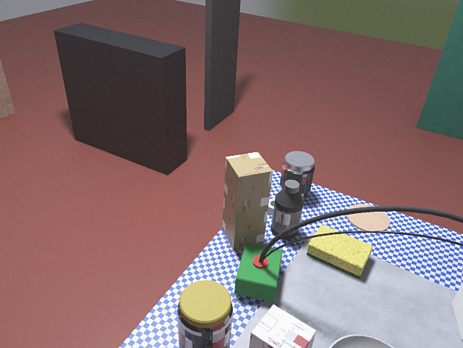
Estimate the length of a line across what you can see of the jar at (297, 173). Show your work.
Real span ~ 7.4 cm
Opposite edges: (281, 170), (312, 176)
Span in pixels = sqrt((312 - 281)**2 + (176 - 170)**2) = 32 px
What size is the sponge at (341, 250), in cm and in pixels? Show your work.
Real span ~ 11.1 cm
Opposite edges: (313, 238), (366, 262)
Span in pixels = sqrt((366 - 313)**2 + (262 - 238)**2) = 58 px
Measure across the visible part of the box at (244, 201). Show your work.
Real span ~ 9.5 cm
Opposite edges: (223, 200), (269, 203)
Span in pixels = sqrt((269 - 223)**2 + (203 - 200)**2) = 46 px
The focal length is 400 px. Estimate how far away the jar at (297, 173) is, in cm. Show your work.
Depth = focal length * real span / span in pixels = 400 * 7.4 / 32 = 92.5 cm
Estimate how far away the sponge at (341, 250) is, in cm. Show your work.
Depth = focal length * real span / span in pixels = 400 * 11.1 / 58 = 76.6 cm
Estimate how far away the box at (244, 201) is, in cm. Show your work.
Depth = focal length * real span / span in pixels = 400 * 9.5 / 46 = 82.6 cm
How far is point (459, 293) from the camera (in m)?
0.727
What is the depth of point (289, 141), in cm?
262.4
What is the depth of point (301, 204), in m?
0.829
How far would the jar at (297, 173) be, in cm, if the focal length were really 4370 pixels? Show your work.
Depth = focal length * real span / span in pixels = 4370 * 7.4 / 32 = 1010.6 cm
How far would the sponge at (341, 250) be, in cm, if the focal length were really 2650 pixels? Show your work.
Depth = focal length * real span / span in pixels = 2650 * 11.1 / 58 = 507.2 cm
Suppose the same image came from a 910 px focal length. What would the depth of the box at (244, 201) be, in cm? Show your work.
Depth = focal length * real span / span in pixels = 910 * 9.5 / 46 = 187.9 cm
